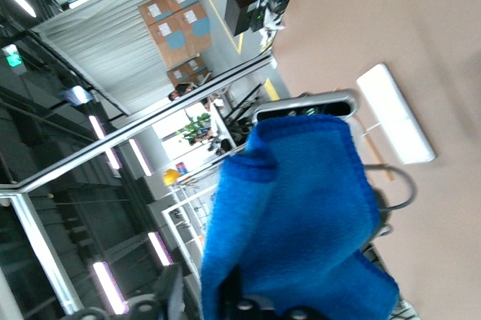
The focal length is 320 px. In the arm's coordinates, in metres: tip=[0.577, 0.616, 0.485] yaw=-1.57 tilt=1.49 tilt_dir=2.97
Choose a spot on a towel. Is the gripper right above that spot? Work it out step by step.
Towel: pixel (302, 206)
Where the gripper would land: right of the image
Offset right in the image ~ -0.014 m
Offset up in the image ~ 0.020 m
Image right, in the arm's axes = (cos(yaw), sin(yaw)) = (cos(-1.57), sin(-1.57)) = (0.001, -1.000)
Image up, in the arm's axes = (-sin(yaw), cos(yaw)) = (1.000, 0.001)
Move = offset right * image right + offset up * image up = -0.014 * (0.001, -1.000) + 0.020 * (1.000, 0.001) = (0.020, 0.014) m
Target = tip + move = (0.577, 0.616) + (0.020, 0.014) = (0.597, 0.630) m
Length of the move = sqrt(0.020**2 + 0.014**2) = 0.024 m
Lined up (within 0.02 m)? 0.024 >= 0.02, so no
